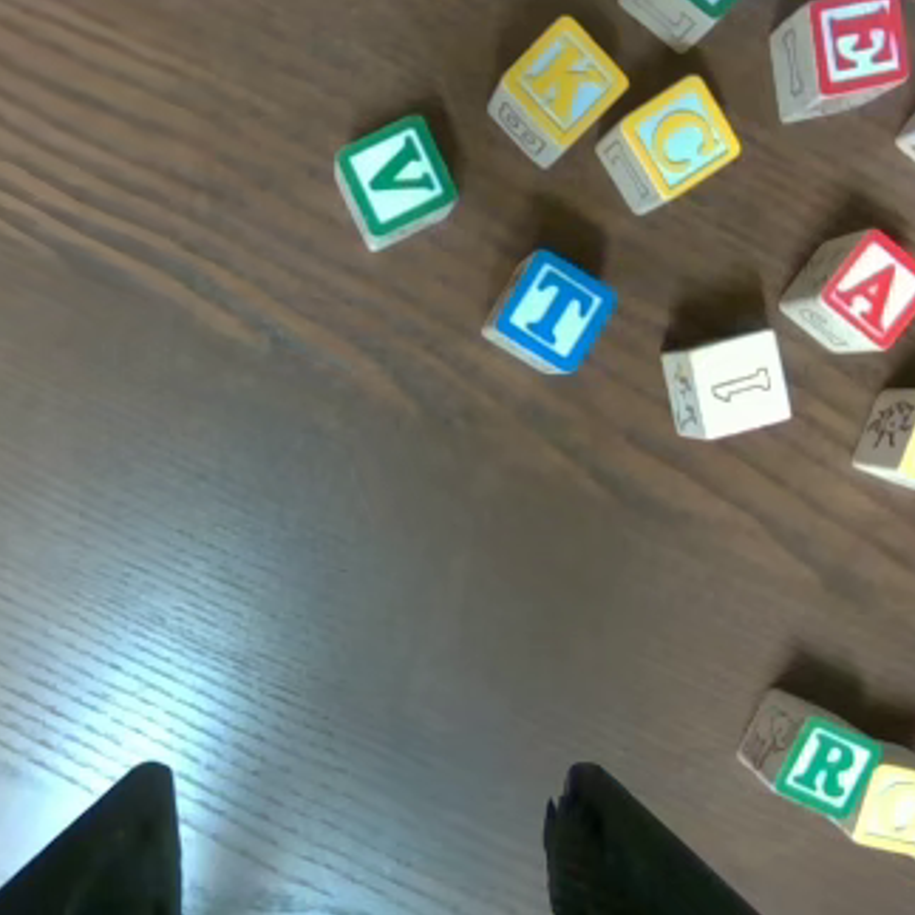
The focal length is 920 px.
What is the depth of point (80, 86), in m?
0.312
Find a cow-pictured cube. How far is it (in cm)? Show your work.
Position in the image: (865, 287)
Opposite edges: (814, 258), (905, 331)
Apparent size = √((905 - 814)² + (331 - 258)²) = 117 px
True size ≈ 3.7 cm
Depth = focal length × true size / apparent size = 920 × 3.7 / 117 = 29.1 cm
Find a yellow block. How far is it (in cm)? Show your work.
Position in the image: (562, 77)
Opposite edges: (529, 48), (599, 118)
Apparent size = √((599 - 529)² + (118 - 48)²) = 99 px
True size ≈ 3.1 cm
Depth = focal length × true size / apparent size = 920 × 3.1 / 99 = 28.8 cm
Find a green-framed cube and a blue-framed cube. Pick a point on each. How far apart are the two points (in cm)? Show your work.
Green-framed cube: pixel (392, 174), depth ≈ 28.9 cm
Blue-framed cube: pixel (556, 307), depth ≈ 29.4 cm
Difference in the image plane ≈ 6.7 cm
Depth difference = 29.4 - 28.9 = 0.5 cm
Straight-line distance = √(difference in the image plane² + depth difference²) = √(6.7² + 0.5²) = 6.7 cm
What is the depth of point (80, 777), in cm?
34.2
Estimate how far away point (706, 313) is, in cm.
32.5
